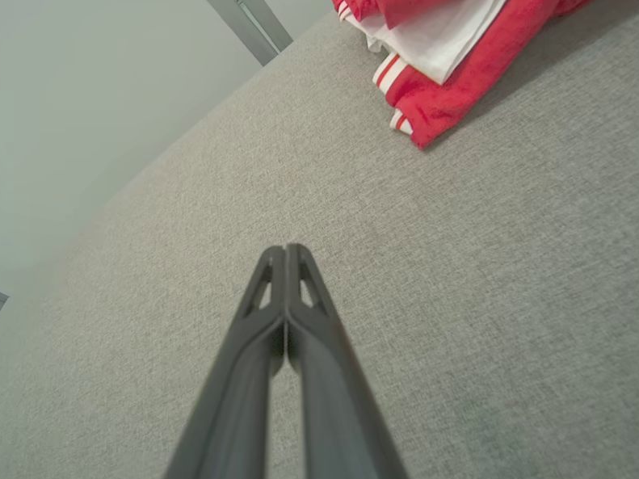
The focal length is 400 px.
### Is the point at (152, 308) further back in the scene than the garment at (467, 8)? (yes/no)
Yes.

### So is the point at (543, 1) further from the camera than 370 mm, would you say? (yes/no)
No.

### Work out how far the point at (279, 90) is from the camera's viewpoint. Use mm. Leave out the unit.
363

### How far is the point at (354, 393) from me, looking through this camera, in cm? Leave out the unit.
6.6

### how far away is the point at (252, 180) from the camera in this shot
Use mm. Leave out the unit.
300

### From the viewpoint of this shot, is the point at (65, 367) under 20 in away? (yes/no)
Yes.

